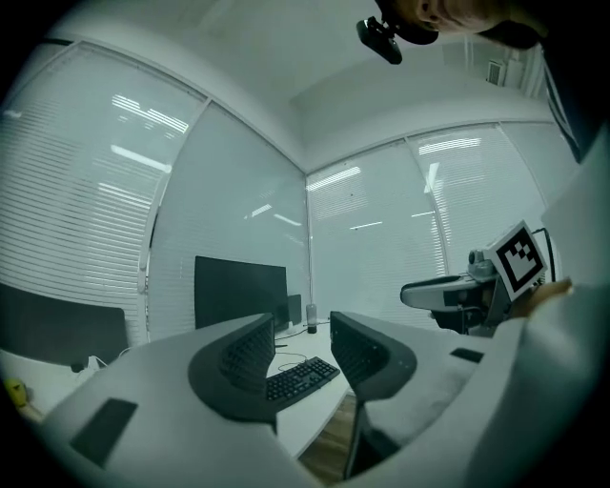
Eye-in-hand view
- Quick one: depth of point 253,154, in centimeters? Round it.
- Approximately 105 centimeters.
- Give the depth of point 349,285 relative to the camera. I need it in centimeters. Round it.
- Around 122 centimeters.
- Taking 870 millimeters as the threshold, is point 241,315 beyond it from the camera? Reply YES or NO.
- NO
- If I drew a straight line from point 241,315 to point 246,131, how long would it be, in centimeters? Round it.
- The distance is about 139 centimeters.
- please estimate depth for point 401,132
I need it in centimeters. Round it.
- Close to 112 centimeters.
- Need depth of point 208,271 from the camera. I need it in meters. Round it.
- The camera is 0.47 meters from point 208,271.
